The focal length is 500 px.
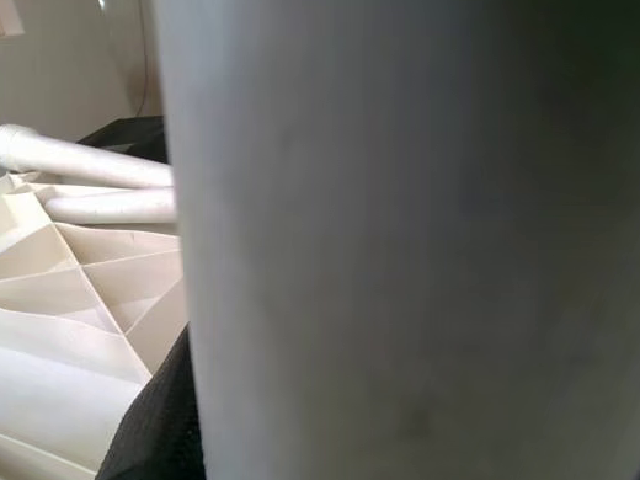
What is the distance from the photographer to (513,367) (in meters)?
0.052

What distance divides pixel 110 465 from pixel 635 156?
68 mm

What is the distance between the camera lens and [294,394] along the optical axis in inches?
2.21

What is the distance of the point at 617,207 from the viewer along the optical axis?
0.047m

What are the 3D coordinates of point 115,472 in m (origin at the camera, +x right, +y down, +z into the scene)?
(-0.026, 0.029, 0.061)

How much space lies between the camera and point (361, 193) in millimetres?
48

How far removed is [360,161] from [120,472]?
0.158 feet

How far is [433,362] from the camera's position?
0.052m

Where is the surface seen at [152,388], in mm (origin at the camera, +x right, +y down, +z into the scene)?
(-25, 22, 72)

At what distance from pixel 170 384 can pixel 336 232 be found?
37 mm

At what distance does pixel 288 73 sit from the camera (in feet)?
0.153

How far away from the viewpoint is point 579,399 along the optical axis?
5.5 centimetres

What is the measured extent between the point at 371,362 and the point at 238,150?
2.6 cm

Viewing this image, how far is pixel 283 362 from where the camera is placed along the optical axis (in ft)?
0.182

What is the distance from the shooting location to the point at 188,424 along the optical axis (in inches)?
2.56

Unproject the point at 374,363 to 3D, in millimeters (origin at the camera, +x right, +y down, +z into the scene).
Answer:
(6, 13, 53)

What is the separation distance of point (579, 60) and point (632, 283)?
0.023m
